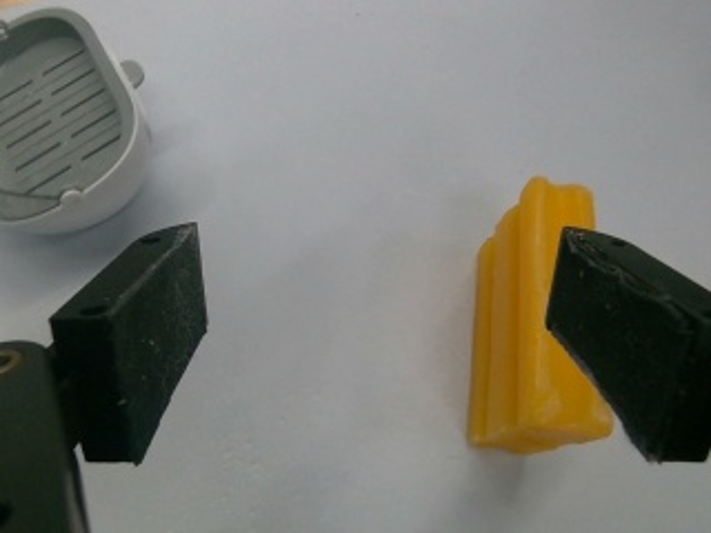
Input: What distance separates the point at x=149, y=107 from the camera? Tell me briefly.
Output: Maybe 30cm.
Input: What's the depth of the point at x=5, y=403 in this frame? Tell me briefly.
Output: I'd say 6cm.
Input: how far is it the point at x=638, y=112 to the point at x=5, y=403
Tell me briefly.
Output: My estimate is 39cm.
